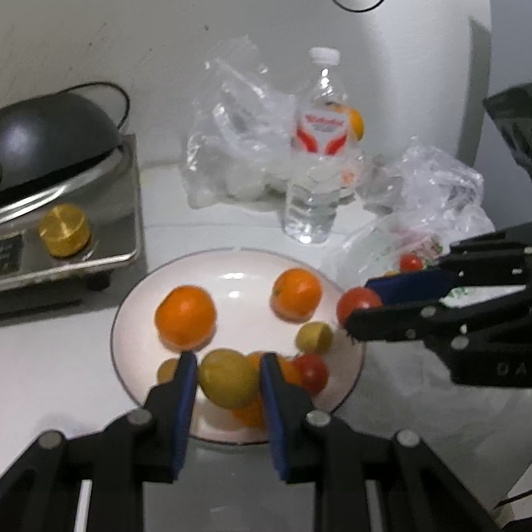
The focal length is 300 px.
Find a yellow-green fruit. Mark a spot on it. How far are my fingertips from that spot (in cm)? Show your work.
Where the fingertips would meet: pixel (225, 365), depth ≈ 13.1 cm
Yellow-green fruit: pixel (227, 374), depth ≈ 11.2 cm
Forward = object depth − fingertip depth = 11.2 − 13.1 = -1.9 cm
Right of the fingertips ≈ 0.1 cm
Down from the fingertips ≈ -0.1 cm
Straight-line distance = √(forward² + right² + down²) = √((-1.9)² + 0.1² + (-0.1)²) = 1.9 cm
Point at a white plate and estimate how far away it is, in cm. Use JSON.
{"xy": [240, 277], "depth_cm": 26.4}
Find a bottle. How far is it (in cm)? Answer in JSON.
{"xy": [321, 138], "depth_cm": 26.4}
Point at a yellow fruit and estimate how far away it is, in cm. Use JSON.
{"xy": [164, 369], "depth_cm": 17.5}
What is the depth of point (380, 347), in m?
0.219
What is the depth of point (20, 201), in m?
0.237
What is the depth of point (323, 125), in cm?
25.6
